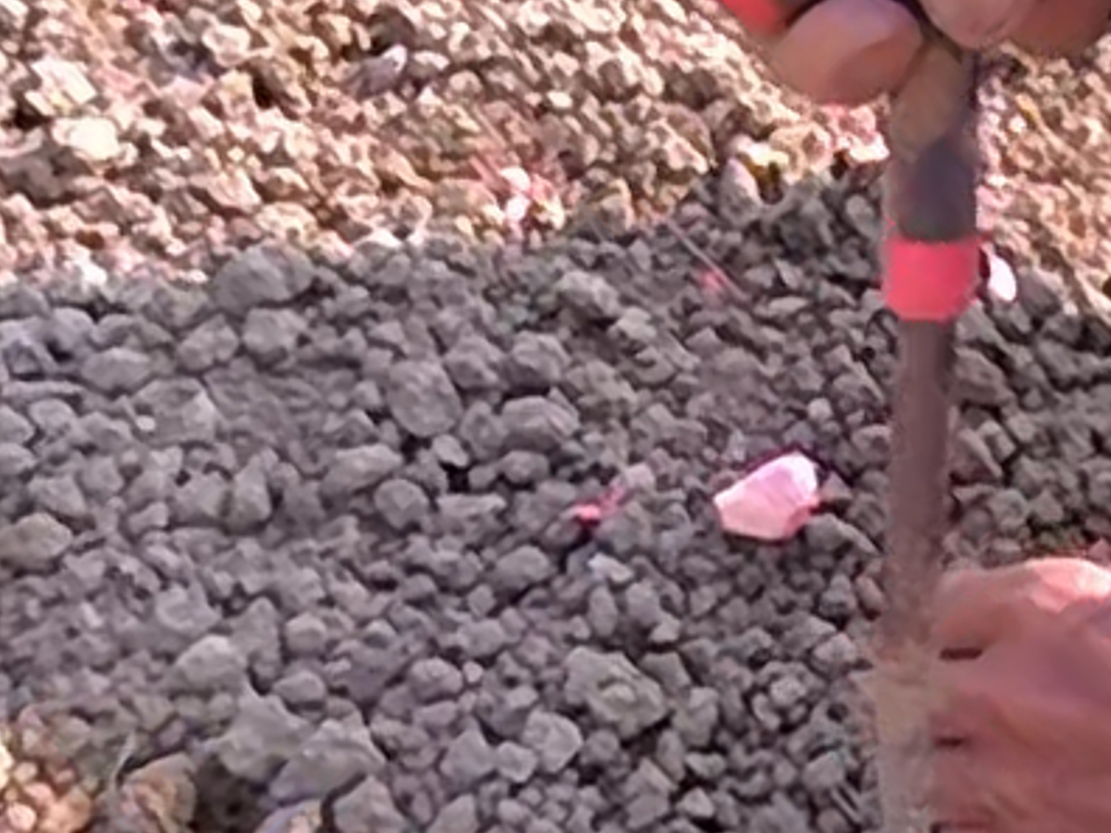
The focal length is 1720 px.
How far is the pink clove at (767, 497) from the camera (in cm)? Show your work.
Edges: (713, 498), (820, 498)
Real span ≈ 3.1 cm
Span in the image = 820 - 713 = 107 px
Distance = focal length * real span / span in the image = 1720 * 3.1 / 107 = 49.8 cm
